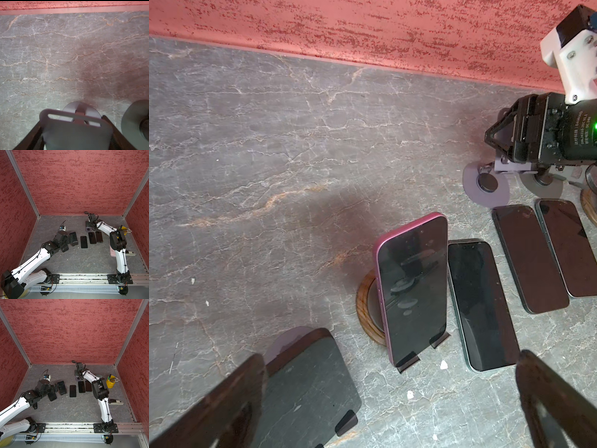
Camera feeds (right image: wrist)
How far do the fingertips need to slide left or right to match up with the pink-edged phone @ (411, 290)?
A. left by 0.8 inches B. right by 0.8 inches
B
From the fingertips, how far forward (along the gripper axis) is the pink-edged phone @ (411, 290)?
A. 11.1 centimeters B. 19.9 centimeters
A
